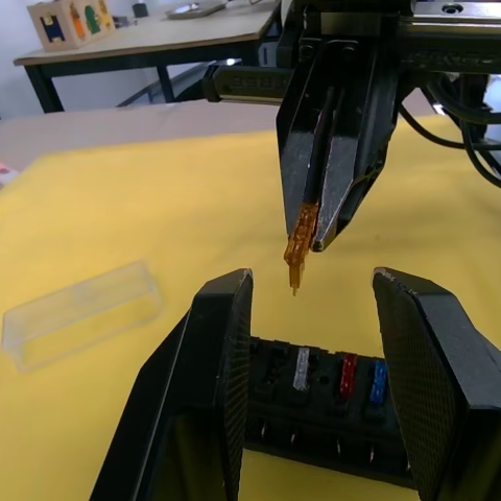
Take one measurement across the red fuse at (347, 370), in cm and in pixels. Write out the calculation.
Real span ≈ 1.9 cm
Endpoints: (344, 399), (350, 353)
Apparent span = √((350 - 344)² + (399 - 353)²) = 46 px
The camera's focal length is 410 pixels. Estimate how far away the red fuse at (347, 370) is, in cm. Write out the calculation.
Depth = focal length · real span / apparent span = 410 · 1.9 / 46 = 16.9 cm
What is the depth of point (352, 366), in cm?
17.2
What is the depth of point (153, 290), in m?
0.268
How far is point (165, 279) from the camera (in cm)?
27.8
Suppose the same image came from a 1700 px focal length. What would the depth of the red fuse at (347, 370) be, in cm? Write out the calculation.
Depth = focal length · real span / apparent span = 1700 · 1.9 / 46 = 70.2 cm
